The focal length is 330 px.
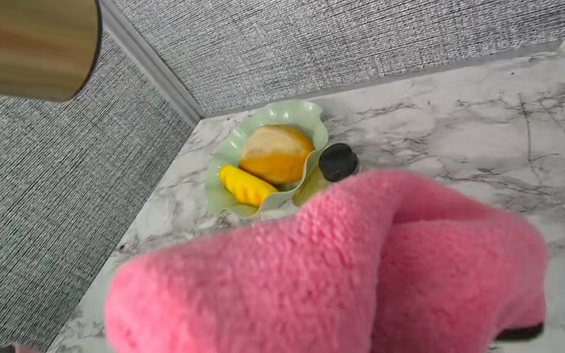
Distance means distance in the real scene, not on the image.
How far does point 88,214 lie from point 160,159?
19.3 cm

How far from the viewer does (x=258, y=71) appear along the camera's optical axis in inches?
27.81

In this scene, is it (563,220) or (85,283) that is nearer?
(563,220)

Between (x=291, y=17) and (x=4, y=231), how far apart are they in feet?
2.049

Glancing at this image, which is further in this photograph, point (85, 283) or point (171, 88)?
point (171, 88)

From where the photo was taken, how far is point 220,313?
65 millimetres

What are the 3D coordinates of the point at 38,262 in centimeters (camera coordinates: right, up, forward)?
(-45.8, -14.7, 66.0)

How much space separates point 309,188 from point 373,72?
0.889 ft

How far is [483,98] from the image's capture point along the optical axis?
0.441m

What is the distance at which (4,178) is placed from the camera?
0.614 m

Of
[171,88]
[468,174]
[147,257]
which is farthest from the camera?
[171,88]

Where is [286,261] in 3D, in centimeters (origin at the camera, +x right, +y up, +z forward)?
(0.1, -1.6, 7.2)

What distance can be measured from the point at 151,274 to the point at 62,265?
0.751 metres

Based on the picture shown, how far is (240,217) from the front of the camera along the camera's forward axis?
0.543 m

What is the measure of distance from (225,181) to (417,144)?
306 millimetres

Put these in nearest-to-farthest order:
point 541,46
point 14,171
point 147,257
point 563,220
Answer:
point 147,257 < point 563,220 < point 541,46 < point 14,171

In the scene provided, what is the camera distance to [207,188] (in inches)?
22.37

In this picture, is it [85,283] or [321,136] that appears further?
[85,283]

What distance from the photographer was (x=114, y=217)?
761mm

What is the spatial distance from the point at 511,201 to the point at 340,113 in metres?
0.316

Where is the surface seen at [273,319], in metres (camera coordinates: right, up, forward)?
(-0.002, -0.024, 0.064)

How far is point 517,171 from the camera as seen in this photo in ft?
1.179

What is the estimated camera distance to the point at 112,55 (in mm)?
740
